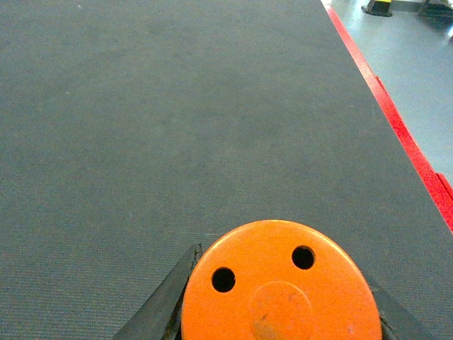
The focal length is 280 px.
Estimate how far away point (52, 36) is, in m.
0.564
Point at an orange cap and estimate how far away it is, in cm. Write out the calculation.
Position in the image: (274, 280)
Edges: (189, 280), (364, 280)
Apparent size = 364 - 189 = 175 px
Real size ≈ 4.3 cm
Depth = focal length * real size / apparent size = 280 * 4.3 / 175 = 6.9 cm
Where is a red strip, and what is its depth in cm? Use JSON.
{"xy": [434, 183], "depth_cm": 36.0}
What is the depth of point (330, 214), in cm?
31.1
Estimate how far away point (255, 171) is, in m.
0.347
